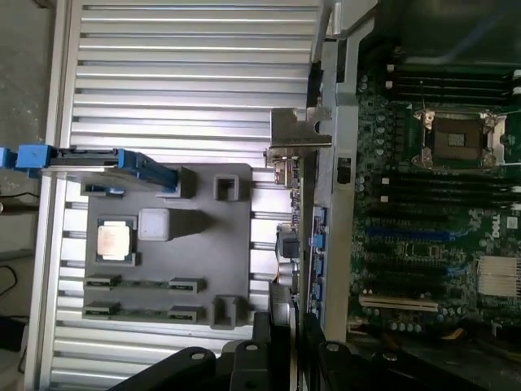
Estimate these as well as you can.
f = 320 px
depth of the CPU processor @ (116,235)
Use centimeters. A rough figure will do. 40cm
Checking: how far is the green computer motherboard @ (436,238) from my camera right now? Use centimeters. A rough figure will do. 37cm
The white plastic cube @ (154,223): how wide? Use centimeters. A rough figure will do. 3cm
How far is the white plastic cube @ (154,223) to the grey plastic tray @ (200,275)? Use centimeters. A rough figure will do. 16cm
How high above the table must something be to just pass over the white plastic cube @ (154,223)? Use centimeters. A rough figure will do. 14cm
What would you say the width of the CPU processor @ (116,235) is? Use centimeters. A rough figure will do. 5cm
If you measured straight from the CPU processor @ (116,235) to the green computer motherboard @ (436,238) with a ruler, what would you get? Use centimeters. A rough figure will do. 39cm
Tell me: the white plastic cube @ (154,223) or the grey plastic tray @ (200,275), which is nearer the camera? The white plastic cube
